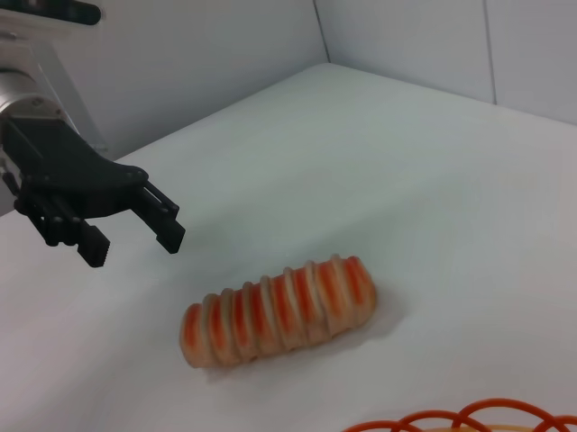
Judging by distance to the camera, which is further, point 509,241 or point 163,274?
point 163,274

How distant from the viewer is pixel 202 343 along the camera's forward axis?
0.383 metres

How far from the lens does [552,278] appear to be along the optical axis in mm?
373

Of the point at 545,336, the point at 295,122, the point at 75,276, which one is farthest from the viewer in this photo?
the point at 295,122

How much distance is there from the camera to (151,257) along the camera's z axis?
0.574m

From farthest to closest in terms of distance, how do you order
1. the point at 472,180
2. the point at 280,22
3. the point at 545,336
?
the point at 280,22
the point at 472,180
the point at 545,336

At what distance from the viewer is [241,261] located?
51.3cm

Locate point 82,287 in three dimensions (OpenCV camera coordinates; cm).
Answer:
(-21.8, 7.2, 56.6)

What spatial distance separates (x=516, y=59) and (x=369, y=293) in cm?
31.5

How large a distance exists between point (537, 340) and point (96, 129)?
29.66 inches

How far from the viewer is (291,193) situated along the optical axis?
591 millimetres

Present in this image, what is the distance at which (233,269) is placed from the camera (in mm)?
506

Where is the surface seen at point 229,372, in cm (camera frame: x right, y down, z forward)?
(-4.7, 11.3, 39.7)

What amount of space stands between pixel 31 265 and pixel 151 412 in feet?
1.116

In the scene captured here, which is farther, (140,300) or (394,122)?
(394,122)

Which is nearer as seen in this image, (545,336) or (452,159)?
(545,336)

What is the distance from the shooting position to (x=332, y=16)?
0.857m

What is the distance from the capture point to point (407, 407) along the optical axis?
1.069 ft

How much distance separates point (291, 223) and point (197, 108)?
448 mm

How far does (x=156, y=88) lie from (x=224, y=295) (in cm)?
56.3

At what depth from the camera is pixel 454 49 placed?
626 mm

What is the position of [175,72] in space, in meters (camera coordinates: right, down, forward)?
(-0.190, -0.232, 0.875)

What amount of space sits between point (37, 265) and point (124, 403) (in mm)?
303
